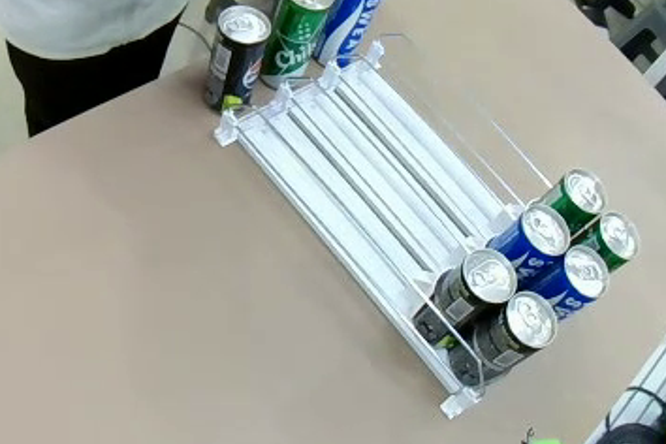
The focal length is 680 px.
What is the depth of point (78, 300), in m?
0.597
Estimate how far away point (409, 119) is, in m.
0.782
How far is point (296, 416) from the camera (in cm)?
60.3
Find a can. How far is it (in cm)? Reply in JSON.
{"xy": [245, 29], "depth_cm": 63.4}
